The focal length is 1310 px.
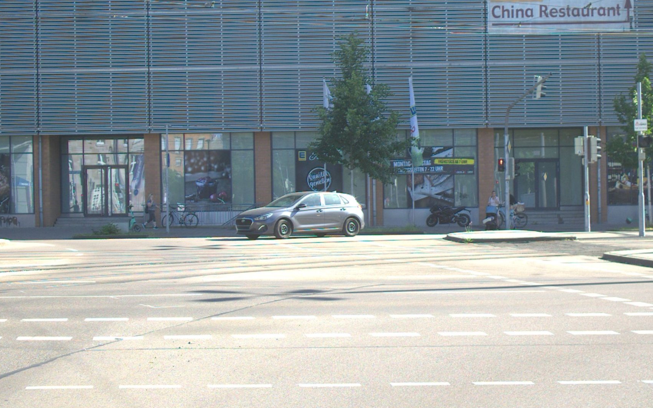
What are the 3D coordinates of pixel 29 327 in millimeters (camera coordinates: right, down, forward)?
(-3163, 1312, 13960)

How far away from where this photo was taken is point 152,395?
9.60m

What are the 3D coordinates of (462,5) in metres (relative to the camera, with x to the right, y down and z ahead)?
(6.45, -9.36, 62.18)

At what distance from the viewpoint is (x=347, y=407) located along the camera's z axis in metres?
9.42

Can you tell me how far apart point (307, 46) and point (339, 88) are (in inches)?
124

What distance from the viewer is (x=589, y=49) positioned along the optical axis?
6207 cm

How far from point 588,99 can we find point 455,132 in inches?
254

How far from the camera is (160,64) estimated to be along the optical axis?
6292 centimetres

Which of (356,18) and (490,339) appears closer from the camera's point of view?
(490,339)

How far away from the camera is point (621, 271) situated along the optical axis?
22816 millimetres

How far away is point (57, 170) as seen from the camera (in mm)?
63543

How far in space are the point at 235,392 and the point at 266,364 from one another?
152 cm

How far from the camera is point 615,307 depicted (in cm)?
1635

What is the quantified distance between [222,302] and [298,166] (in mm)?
46448

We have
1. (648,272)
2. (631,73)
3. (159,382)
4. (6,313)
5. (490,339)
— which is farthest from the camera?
(631,73)

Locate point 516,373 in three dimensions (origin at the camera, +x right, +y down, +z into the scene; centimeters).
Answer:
(157, 140, 1086)

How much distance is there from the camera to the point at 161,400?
31.0ft

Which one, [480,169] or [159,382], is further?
[480,169]

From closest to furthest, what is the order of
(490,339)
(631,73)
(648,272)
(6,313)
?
(490,339)
(6,313)
(648,272)
(631,73)

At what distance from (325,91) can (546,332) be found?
4914cm

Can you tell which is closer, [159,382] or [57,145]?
[159,382]

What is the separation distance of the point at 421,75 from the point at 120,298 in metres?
46.1

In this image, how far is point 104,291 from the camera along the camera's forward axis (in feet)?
61.6
